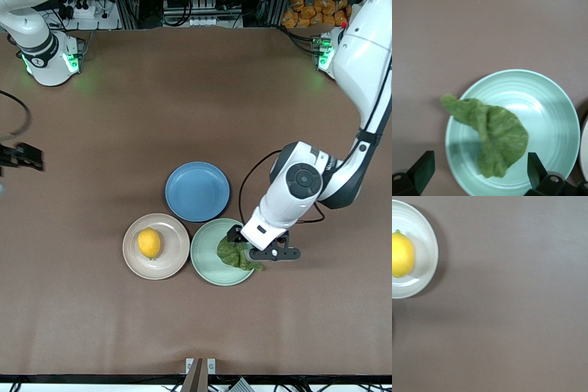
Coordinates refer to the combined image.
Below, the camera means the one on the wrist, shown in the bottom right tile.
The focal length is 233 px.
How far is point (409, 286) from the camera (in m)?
0.500
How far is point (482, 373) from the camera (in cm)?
55.1
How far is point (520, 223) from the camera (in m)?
0.461
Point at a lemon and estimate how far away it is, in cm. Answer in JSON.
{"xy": [397, 254], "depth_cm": 44.3}
